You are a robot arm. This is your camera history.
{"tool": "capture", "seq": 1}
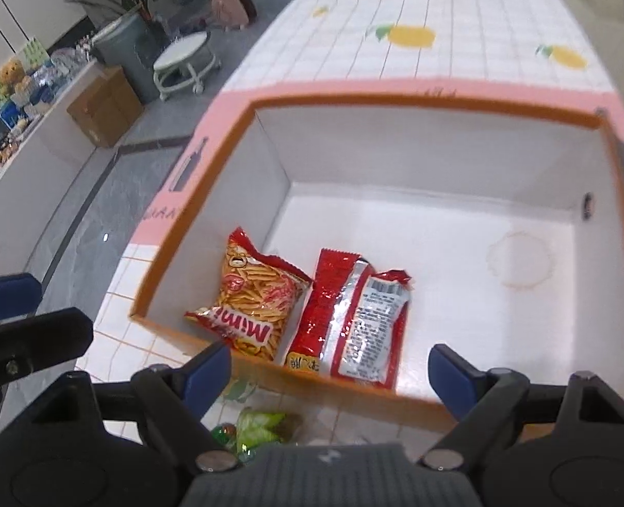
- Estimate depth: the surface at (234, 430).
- 27.1 centimeters
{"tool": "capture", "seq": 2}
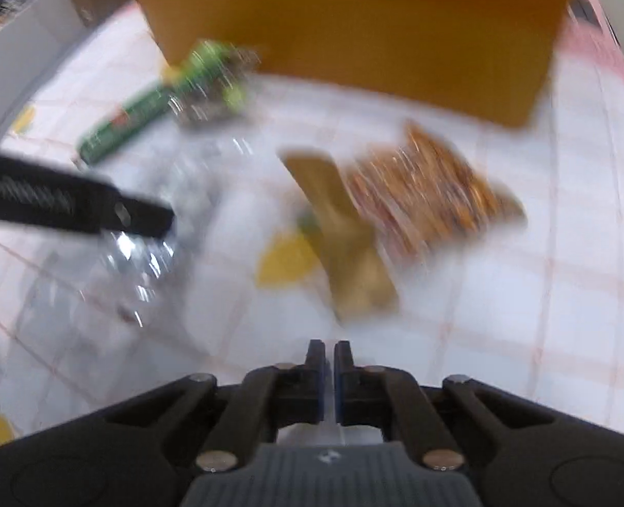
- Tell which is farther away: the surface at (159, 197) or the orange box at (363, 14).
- The surface at (159, 197)
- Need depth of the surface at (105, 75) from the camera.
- 30.9 centimeters
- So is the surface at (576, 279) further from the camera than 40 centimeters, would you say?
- No
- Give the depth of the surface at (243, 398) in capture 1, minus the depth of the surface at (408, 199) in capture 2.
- 11.9 centimeters
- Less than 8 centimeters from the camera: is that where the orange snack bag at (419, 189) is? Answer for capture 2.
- No
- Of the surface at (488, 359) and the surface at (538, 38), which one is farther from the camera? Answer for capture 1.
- The surface at (538, 38)
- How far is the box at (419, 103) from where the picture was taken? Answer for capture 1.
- 26.9 centimeters
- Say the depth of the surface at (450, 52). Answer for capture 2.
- 18.8 centimeters
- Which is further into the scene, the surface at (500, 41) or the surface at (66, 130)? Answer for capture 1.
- The surface at (66, 130)
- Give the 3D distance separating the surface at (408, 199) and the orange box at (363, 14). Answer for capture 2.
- 11.2 centimeters
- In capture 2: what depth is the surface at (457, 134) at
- 22.1 centimeters
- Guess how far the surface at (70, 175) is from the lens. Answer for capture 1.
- 142.0 centimeters
